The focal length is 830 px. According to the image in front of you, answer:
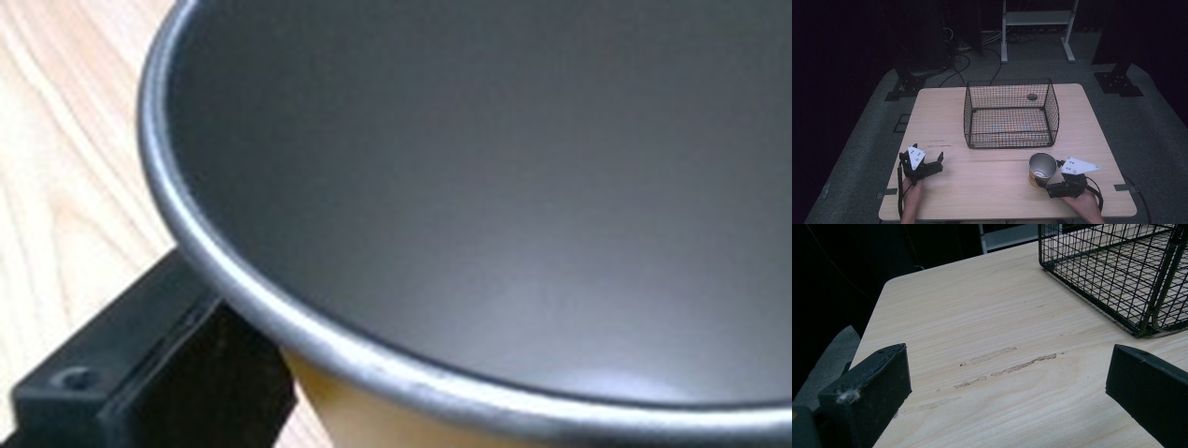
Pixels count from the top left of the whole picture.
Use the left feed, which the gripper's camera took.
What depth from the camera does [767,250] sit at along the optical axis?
0.10 metres

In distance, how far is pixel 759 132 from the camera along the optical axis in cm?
9.5

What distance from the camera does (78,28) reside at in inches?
11.90

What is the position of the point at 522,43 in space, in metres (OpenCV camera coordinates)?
(0.016, -0.022, 0.100)

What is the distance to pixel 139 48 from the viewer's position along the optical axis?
29.1cm

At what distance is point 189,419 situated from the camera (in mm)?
76

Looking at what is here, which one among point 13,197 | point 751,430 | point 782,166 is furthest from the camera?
point 13,197

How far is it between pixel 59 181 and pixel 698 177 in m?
0.19

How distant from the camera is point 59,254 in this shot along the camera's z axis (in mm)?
225

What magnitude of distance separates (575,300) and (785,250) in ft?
0.11

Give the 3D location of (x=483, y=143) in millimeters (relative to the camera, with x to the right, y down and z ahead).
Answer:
(12, -10, 106)

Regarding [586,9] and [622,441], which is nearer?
[622,441]

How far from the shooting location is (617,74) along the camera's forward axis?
103mm

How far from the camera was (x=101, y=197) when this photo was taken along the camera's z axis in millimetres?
239

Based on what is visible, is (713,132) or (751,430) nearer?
(751,430)

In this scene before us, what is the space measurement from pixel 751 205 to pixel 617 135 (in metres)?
0.02

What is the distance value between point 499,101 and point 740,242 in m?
0.04
